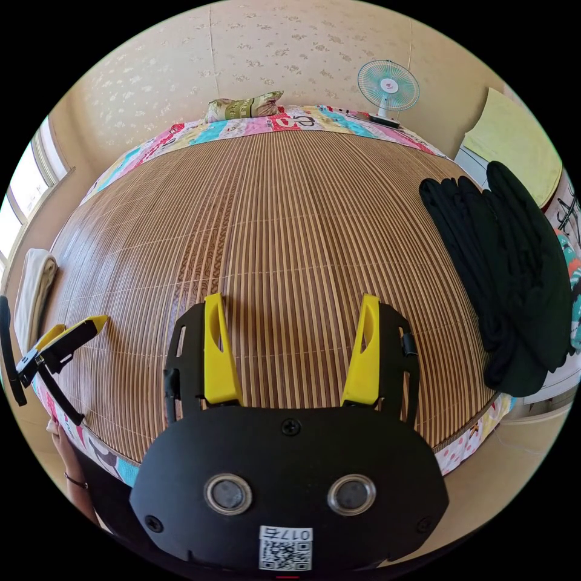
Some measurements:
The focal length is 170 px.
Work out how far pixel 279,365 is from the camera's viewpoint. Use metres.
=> 0.151 meters
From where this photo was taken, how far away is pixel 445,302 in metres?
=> 0.181 meters
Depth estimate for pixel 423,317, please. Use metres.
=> 0.172 meters
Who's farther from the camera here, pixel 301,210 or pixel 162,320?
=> pixel 301,210
